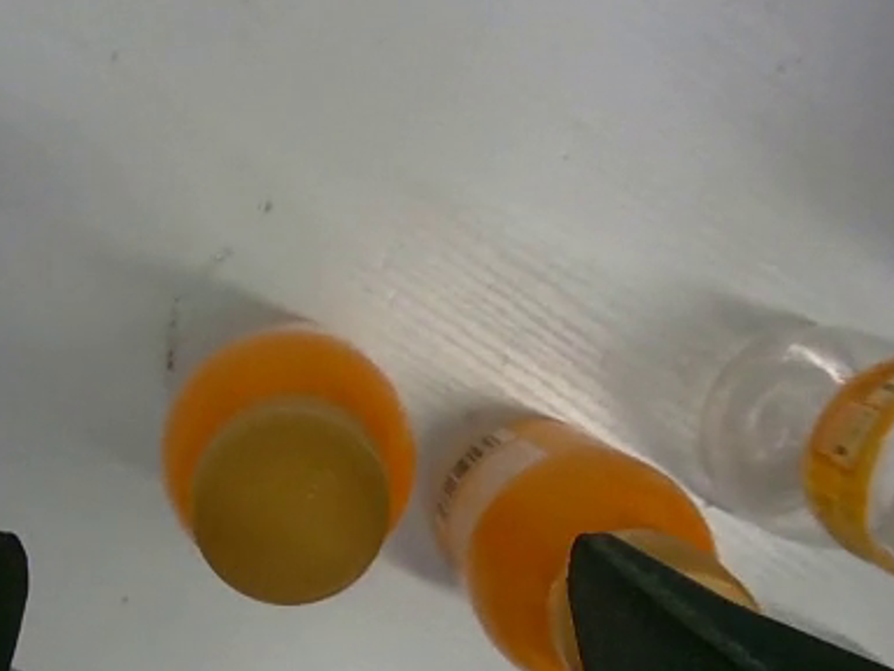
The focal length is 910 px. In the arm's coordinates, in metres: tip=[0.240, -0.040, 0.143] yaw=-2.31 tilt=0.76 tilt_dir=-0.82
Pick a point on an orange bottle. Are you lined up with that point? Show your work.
Orange bottle: pixel (538, 483)
Going straight down, the gripper lands at: (290, 526)
Error right in the picture ≈ 0.064 m
Error up in the picture ≈ -0.002 m
Picture right, in the arm's axes = (cos(yaw), sin(yaw)) = (cos(-2.31), sin(-2.31)) = (-0.674, -0.739)
Picture up, in the arm's axes = (-sin(yaw), cos(yaw)) = (0.739, -0.674)
Move = error right × picture right + error up × picture up = 0.064 × (-0.674, -0.739) + (-0.002) × (0.739, -0.674) = (-0.045, -0.046) m
Target = tip + move = (0.240, -0.040) + (-0.045, -0.046) = (0.195, -0.086) m
Length of the move = √((-0.045)² + (-0.046)²) = 0.064 m
Lined up (within 0.02 m)? 0.064 ≥ 0.02, so no
